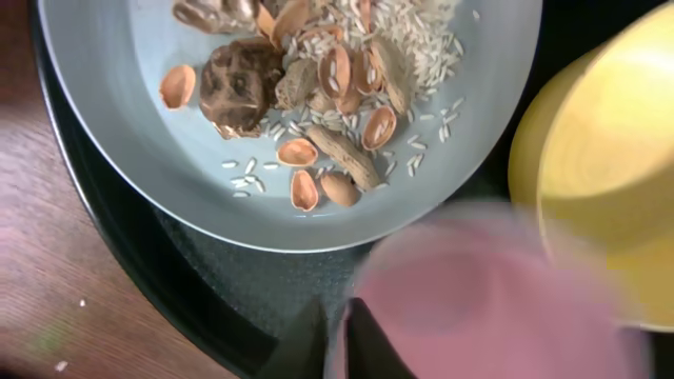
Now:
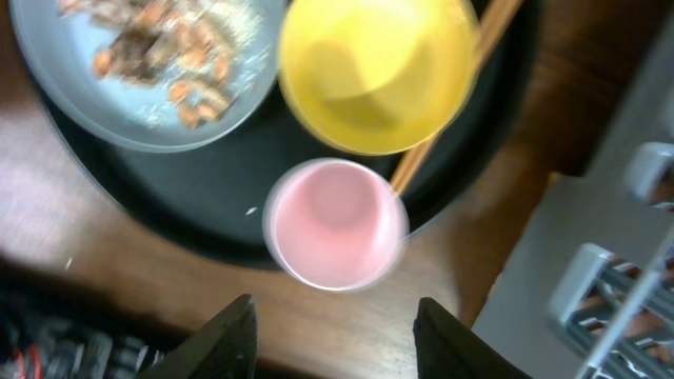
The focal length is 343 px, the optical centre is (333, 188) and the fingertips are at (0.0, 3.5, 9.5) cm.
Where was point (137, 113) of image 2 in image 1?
[219, 170]
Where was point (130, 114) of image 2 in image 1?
[207, 171]
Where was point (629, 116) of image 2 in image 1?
out of view
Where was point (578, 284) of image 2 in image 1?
out of view
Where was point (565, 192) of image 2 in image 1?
out of view
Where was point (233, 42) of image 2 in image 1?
[410, 85]
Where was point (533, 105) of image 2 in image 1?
out of view
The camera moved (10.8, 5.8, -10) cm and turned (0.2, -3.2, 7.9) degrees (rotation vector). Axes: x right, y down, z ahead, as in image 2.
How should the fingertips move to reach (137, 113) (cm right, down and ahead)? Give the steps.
Same point in image 1: (219, 170)
Lens distortion: small
Corrected for the turn = (219, 170) rotated by (-0.2, 3.2, -7.9) degrees = (239, 186)
Disparity in x = 239 - 137 = 102 px
Pixels from centre = 239 - 333 = -94 px
Depth = (focal length * move right - pixels from centre * move ahead) / disparity = (343 * 10.8 - (-94) * (-10)) / 102 = (3704.4 - 940) / 102 = 2764.4 / 102 = 27.1 cm
Right of the camera ≈ -15.7 cm
Down from the camera ≈ -6.0 cm
From the fingertips = (right, down, depth) - fingertips = (-15.7, -6.0, 27.1) - (0.0, 3.5, 9.5) = (-15.7, -9.5, 17.6) cm
If I closed now, would that point be between the fingertips? no
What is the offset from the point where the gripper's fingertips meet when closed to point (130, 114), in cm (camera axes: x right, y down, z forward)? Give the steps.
Same point in image 1: (207, 171)
Lens distortion: small
Corrected for the turn = (207, 171) rotated by (-0.2, 3.2, -7.9) degrees = (227, 188)
Disparity in x = 227 - 130 = 97 px
Pixels from centre = 227 - 333 = -106 px
Depth = (focal length * move right - pixels from centre * move ahead) / disparity = (343 * 10.8 - (-106) * (-10)) / 97 = (3704.4 - 1060) / 97 = 2644.4 / 97 = 27.3 cm
Right of the camera ≈ -16.4 cm
Down from the camera ≈ -5.9 cm
From the fingertips = (right, down, depth) - fingertips = (-16.4, -5.9, 27.3) - (0.0, 3.5, 9.5) = (-16.4, -9.4, 17.8) cm
If I closed now, would that point be between the fingertips? no
